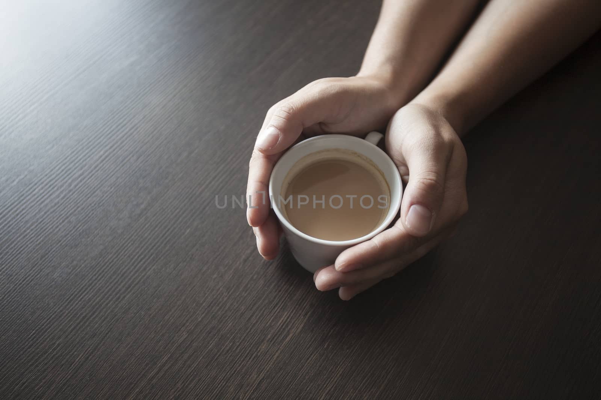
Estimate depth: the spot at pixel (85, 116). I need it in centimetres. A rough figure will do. 43
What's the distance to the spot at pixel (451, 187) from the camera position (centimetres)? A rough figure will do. 36
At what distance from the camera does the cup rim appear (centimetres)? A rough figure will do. 32
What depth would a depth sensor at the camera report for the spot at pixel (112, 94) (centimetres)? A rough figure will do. 44
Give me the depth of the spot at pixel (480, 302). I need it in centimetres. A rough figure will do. 36
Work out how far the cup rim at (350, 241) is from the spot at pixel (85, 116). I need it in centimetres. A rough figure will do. 25
